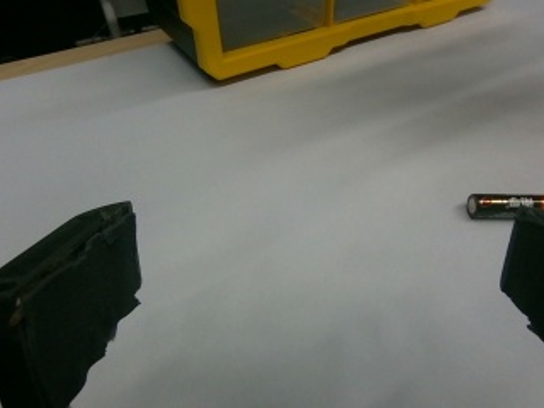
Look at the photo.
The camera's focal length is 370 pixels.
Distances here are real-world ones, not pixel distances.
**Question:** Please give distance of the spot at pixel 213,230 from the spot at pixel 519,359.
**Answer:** Best guess: 0.164 m.

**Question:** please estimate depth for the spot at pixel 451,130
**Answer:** It's about 0.279 m away.

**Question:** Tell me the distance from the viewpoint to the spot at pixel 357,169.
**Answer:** Around 0.250 m.

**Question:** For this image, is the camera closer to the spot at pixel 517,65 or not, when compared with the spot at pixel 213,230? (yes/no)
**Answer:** No

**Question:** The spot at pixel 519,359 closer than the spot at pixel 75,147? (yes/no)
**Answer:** Yes

